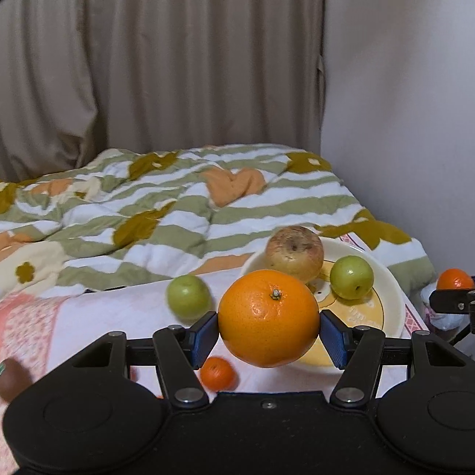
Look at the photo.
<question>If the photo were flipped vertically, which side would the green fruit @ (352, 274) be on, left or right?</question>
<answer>right</answer>
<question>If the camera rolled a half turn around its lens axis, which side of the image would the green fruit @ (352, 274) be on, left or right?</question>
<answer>left</answer>
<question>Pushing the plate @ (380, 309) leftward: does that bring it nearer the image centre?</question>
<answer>yes</answer>
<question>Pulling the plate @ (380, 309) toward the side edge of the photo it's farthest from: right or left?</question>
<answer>left</answer>
